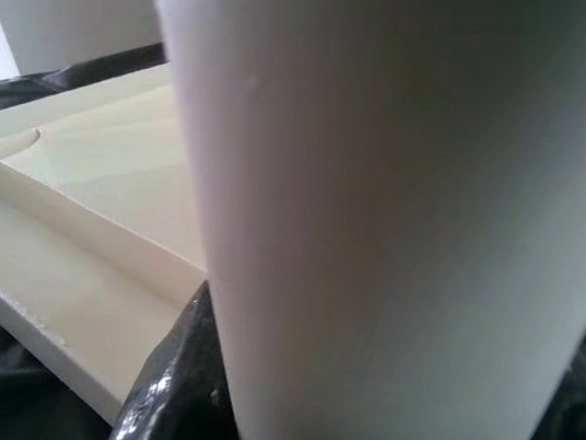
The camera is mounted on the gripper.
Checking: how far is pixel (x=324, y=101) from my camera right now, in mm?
About 47mm.
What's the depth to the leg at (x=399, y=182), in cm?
5cm or so.
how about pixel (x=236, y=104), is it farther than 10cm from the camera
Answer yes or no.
No
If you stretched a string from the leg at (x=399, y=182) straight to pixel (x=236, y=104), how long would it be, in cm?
roughly 2cm
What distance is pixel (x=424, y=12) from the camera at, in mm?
It's roughly 41mm from the lens.
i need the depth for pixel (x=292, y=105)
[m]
It's 0.05m away.
